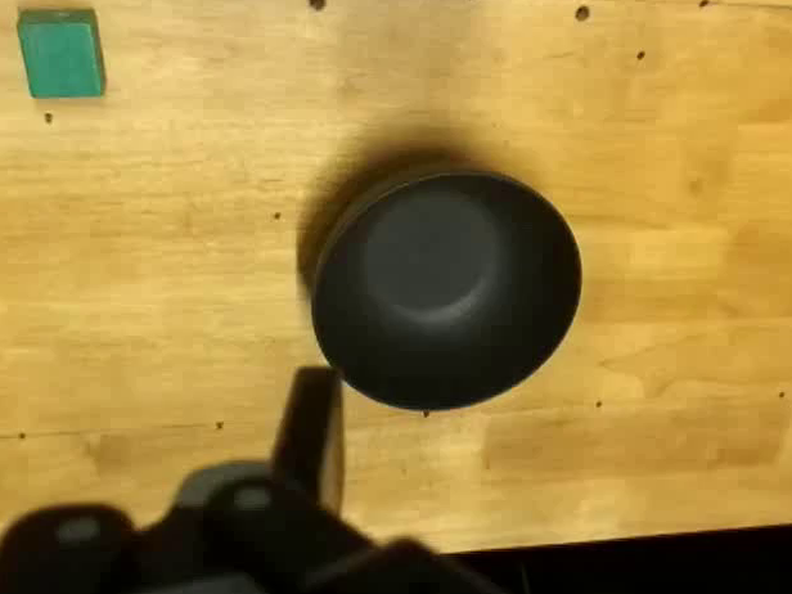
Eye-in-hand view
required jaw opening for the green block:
3.6 cm
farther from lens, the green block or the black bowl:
the black bowl
